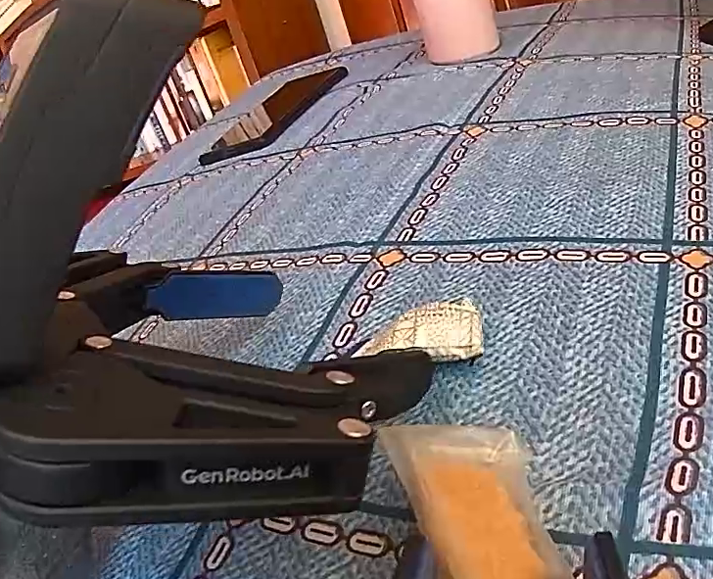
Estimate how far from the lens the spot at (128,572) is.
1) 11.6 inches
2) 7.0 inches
2
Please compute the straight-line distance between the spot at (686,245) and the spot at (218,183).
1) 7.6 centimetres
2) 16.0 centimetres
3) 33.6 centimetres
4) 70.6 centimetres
3
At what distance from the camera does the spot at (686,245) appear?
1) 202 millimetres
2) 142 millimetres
1
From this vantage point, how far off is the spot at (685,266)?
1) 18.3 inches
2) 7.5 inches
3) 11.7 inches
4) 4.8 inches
2
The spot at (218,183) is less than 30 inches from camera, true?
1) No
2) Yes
2
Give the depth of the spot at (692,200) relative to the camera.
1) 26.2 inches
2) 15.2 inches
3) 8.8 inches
3
